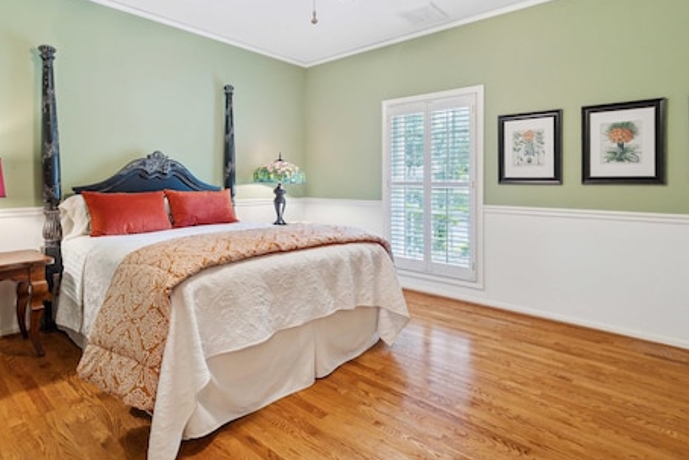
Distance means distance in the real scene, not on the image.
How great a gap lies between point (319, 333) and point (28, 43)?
310 centimetres

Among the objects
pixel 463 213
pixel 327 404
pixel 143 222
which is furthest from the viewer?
pixel 463 213

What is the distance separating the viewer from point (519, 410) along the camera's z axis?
2163 millimetres

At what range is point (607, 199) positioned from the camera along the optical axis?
3175 millimetres

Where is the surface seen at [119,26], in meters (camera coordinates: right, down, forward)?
(-2.00, -1.81, 3.44)

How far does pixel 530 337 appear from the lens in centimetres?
312

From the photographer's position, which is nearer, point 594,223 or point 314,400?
point 314,400

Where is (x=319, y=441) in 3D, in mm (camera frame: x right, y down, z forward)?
(-113, 948, 1920)

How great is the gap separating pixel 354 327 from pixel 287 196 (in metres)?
2.74

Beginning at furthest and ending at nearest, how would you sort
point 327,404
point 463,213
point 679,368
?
1. point 463,213
2. point 679,368
3. point 327,404

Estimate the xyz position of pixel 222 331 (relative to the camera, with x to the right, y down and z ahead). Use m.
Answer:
(-0.57, 0.47, 1.94)

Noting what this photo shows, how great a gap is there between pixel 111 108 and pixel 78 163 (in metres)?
0.56

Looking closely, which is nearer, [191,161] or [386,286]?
[386,286]

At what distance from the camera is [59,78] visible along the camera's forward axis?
3.15 m

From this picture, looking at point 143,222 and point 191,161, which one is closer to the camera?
point 143,222

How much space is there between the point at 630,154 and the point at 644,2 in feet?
3.69

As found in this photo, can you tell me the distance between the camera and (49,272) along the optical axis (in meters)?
3.01

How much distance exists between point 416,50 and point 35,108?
347 cm

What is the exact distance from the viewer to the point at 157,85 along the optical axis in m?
3.74

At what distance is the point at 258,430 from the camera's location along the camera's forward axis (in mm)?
2002

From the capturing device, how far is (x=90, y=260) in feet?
8.45

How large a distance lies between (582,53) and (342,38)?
2347 mm

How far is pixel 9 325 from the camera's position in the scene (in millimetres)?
3100
